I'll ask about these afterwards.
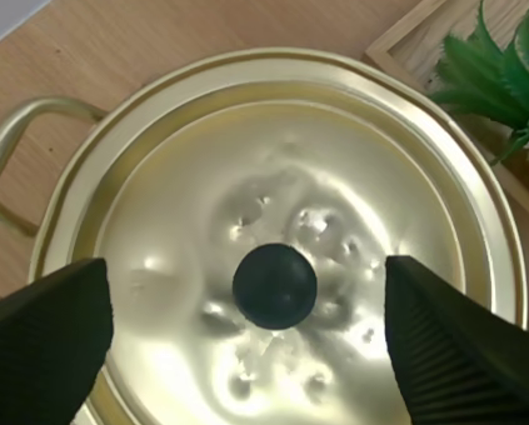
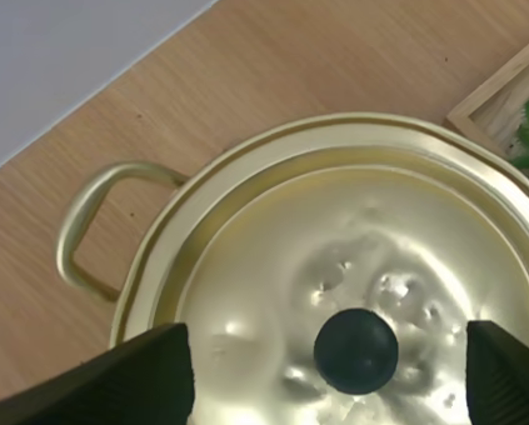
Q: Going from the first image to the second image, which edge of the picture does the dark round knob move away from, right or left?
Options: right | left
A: left
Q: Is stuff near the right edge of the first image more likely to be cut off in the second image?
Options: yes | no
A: yes
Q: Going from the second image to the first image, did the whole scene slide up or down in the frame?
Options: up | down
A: up
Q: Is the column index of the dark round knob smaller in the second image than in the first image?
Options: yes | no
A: no
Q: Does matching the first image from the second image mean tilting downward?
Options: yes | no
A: yes
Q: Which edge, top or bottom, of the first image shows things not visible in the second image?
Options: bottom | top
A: bottom
